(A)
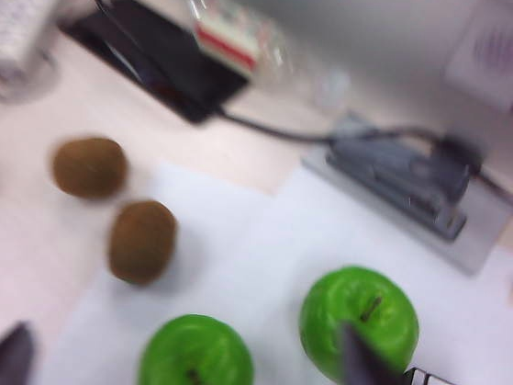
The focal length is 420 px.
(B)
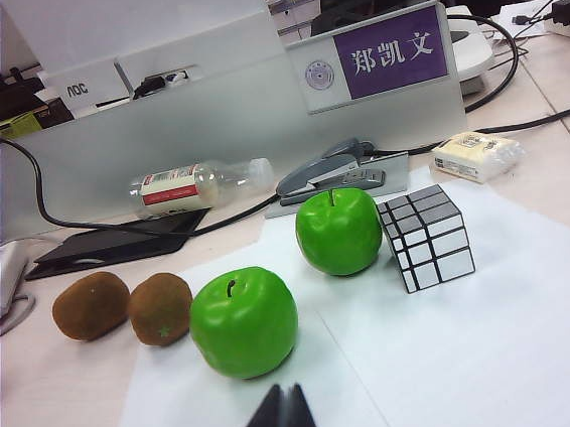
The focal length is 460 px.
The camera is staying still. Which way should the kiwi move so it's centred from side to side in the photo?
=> right
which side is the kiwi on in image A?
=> left
